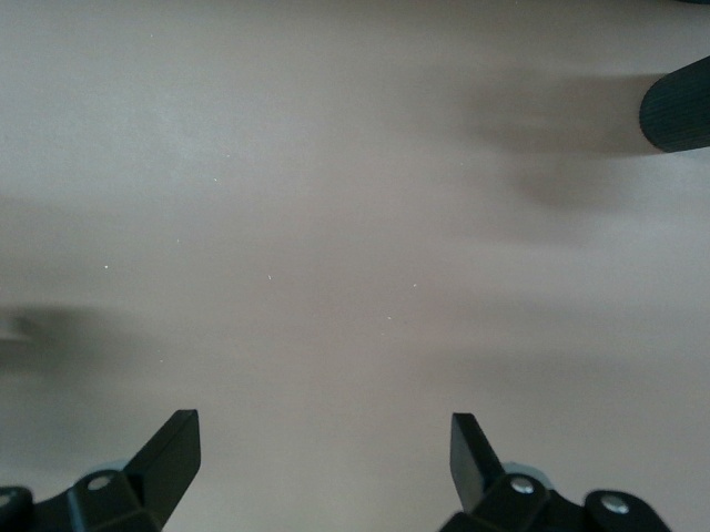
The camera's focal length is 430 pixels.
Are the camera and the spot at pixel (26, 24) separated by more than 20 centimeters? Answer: yes
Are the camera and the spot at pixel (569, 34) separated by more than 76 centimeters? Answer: no
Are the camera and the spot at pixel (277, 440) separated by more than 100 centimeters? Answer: no
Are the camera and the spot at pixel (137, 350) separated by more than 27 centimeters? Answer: yes
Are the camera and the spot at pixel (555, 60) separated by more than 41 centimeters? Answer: yes
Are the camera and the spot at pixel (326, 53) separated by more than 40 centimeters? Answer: yes
